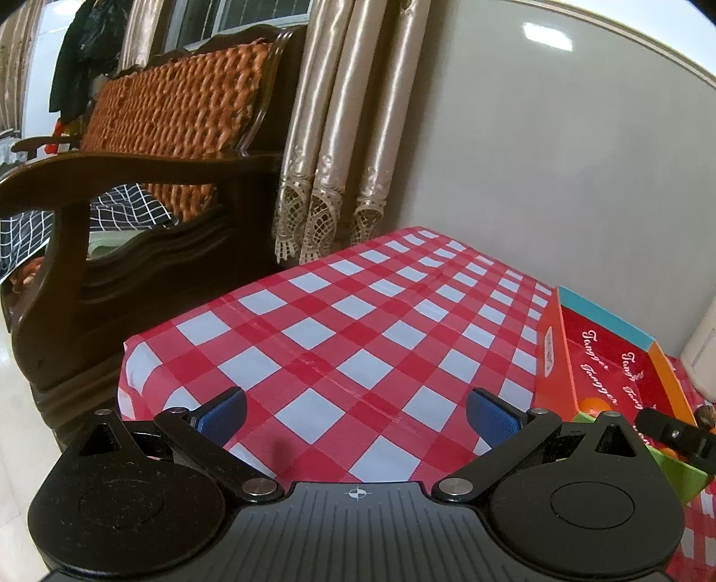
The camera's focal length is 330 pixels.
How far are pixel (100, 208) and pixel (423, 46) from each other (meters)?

0.786 m

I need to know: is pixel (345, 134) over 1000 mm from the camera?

no

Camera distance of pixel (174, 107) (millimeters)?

706 mm

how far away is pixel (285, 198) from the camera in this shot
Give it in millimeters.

587 mm

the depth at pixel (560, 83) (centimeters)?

39.8 cm

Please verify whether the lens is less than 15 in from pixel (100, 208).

no

